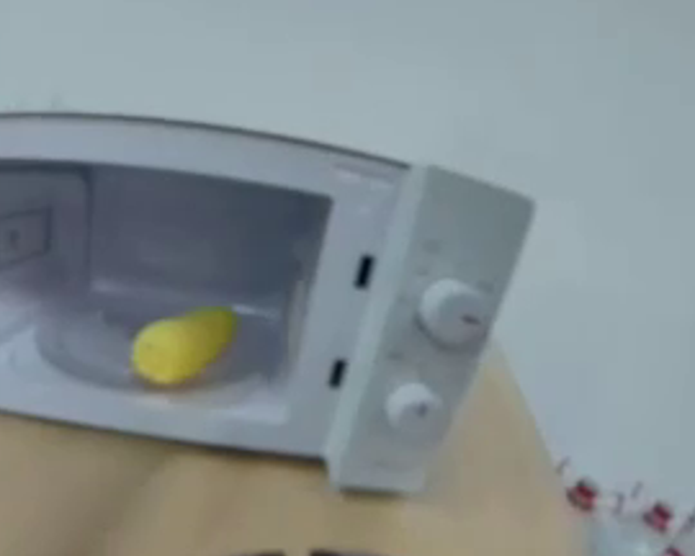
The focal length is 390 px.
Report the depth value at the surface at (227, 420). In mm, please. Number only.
278
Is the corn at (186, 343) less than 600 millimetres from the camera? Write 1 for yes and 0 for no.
1
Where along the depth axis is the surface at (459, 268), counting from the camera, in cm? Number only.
24.5
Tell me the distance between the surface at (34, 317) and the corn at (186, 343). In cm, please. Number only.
21.4
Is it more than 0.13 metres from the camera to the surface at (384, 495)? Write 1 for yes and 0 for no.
1
